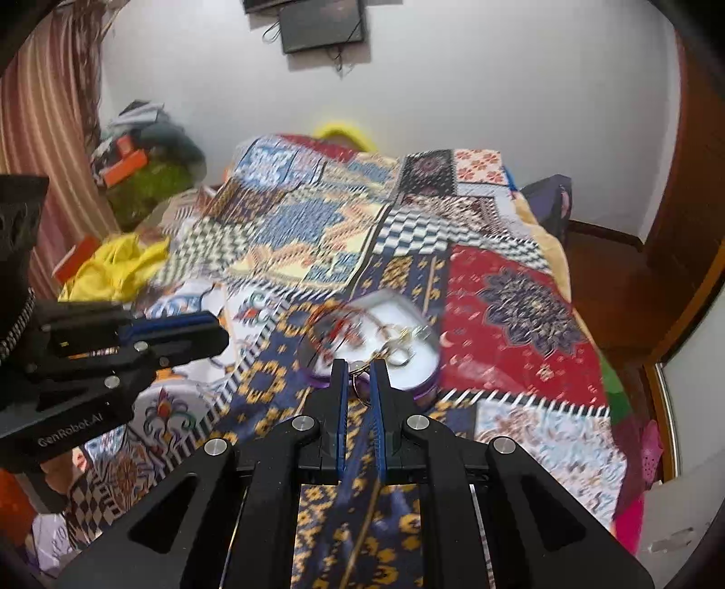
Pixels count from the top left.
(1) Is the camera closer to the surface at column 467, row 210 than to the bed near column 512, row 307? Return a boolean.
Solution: false
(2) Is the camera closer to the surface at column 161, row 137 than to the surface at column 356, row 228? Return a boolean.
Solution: false
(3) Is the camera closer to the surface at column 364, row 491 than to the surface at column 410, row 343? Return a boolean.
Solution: true
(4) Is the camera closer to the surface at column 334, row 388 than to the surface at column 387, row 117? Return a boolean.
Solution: true
